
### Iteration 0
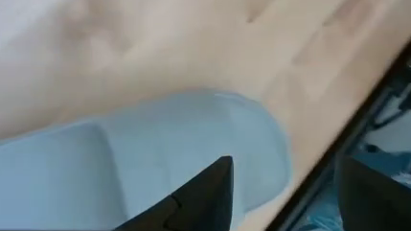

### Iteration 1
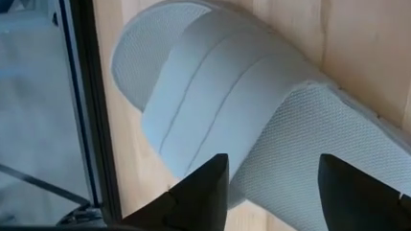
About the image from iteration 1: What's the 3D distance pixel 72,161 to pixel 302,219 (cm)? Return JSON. {"answer_cm": 201.7}

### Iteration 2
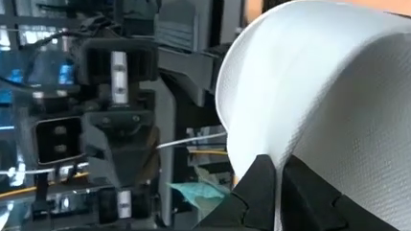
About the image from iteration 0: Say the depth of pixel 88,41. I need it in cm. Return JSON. {"answer_cm": 21.2}

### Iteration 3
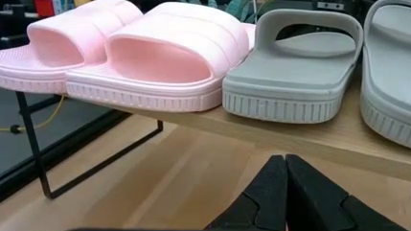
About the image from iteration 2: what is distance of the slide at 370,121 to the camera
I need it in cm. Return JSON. {"answer_cm": 14.5}
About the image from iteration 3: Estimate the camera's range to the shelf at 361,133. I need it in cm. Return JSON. {"answer_cm": 20.8}
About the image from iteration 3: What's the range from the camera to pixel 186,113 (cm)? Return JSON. {"answer_cm": 23.5}
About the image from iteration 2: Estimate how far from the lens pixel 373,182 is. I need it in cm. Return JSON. {"answer_cm": 14.4}
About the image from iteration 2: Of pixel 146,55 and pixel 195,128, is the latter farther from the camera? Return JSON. {"answer": true}
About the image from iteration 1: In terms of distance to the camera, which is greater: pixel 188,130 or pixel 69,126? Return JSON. {"answer": "pixel 69,126"}
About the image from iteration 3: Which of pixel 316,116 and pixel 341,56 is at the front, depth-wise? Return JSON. {"answer": "pixel 316,116"}
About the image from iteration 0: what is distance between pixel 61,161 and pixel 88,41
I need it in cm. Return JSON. {"answer_cm": 7.8}
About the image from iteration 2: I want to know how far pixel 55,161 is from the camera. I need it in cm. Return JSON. {"answer_cm": 30.7}
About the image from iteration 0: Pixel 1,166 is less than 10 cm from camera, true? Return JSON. {"answer": false}
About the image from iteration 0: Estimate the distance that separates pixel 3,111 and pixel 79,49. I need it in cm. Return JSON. {"answer_cm": 5.7}
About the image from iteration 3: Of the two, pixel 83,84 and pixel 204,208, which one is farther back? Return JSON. {"answer": "pixel 204,208"}
